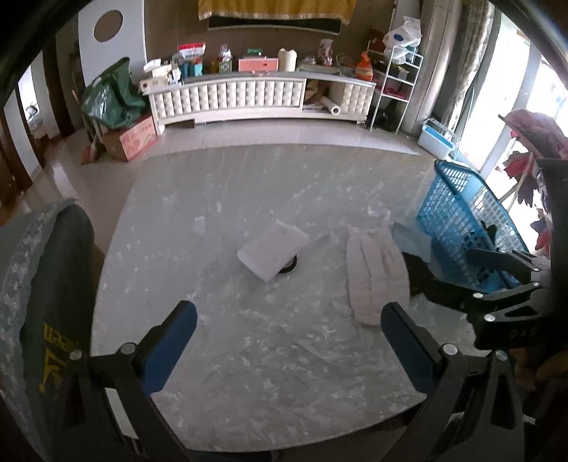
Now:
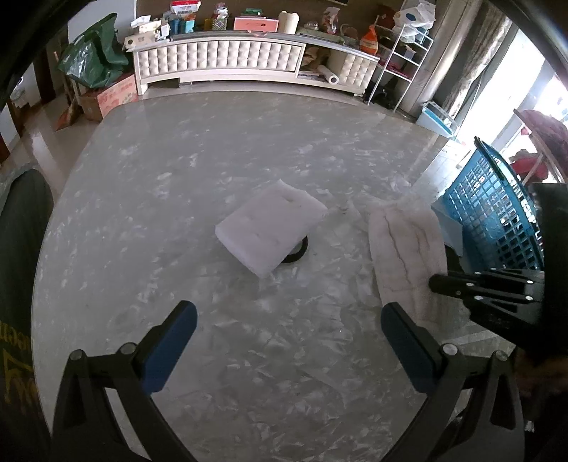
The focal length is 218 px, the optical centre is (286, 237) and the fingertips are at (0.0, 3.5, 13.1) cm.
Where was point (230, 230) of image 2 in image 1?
[247, 253]
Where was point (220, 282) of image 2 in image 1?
[241, 286]
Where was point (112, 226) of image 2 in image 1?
[165, 252]
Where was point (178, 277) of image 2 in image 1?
[215, 284]
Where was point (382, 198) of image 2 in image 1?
[357, 226]
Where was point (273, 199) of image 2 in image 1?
[273, 233]
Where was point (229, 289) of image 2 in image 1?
[246, 290]
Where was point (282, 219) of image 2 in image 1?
[279, 245]
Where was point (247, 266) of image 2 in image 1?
[257, 274]
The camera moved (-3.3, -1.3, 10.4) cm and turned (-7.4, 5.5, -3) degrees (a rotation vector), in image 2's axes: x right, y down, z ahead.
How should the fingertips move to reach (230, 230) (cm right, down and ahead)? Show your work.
Match in image 1: (247, 253)
Lens distortion: small
Without the rotation = (247, 253) rotated by (7.4, -5.5, 3) degrees = (225, 222)
Shift in y = 222 − 230 = -8 px, too small to triangulate
Depth ≈ 16.8 cm
Right of the camera ≈ -4.5 cm
Down from the camera ≈ -0.6 cm
Offset = (right, down, depth) − fingertips = (-4.5, -0.6, 16.8) − (0.0, 3.5, 13.1) = (-4.5, -4.1, 3.7) cm
Between the fingers? no
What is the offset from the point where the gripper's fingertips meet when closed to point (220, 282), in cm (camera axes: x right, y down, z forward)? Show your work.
Match in image 1: (241, 286)
Lens distortion: small
Without the rotation = (241, 286) rotated by (7.4, -5.5, 3) degrees = (218, 255)
Shift in y = 255 − 282 = -27 px
Pixels from centre = 255 − 237 = 18 px
Depth = (focal length × move down − pixels from centre × move ahead) / shift = (218 × (-1.3) − 18 × 10.4) / (-27) = (-283.4 − 187.2) / (-27) = -470.6 / (-27) = 17.4 cm
Right of the camera ≈ -5.6 cm
Down from the camera ≈ 3.7 cm
Offset = (right, down, depth) − fingertips = (-5.6, 3.7, 17.4) − (0.0, 3.5, 13.1) = (-5.6, 0.2, 4.3) cm
Between the fingers? no
